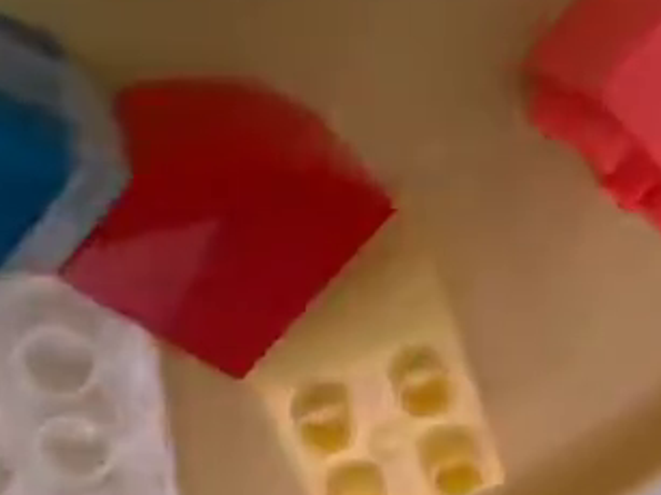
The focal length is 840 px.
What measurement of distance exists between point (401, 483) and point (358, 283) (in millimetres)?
37

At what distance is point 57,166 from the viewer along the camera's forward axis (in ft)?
0.300

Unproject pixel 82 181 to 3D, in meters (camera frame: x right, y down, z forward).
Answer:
(-0.027, -0.007, 0.094)

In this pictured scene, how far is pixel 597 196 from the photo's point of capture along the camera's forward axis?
5.80 inches

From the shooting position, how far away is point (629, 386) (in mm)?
159

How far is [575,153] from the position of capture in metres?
0.145

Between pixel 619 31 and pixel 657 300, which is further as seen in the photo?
pixel 657 300

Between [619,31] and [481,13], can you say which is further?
[481,13]

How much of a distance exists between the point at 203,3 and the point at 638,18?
0.207 feet

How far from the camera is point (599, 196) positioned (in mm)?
147

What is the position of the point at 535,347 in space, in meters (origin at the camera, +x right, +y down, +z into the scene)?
(0.038, 0.019, 0.156)

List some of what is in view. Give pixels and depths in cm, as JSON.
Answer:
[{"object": "dark red block", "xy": [231, 229], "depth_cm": 10.9}, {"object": "pale yellow block", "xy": [380, 422], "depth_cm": 13.7}, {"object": "white block", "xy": [63, 455], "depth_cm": 14.1}]

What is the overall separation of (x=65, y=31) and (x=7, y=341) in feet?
0.161

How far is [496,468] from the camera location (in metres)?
0.142

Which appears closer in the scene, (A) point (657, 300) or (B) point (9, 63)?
(B) point (9, 63)

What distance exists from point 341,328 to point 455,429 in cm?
2.7

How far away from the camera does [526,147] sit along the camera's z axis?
0.144 m

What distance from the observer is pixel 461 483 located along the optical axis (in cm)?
14.2
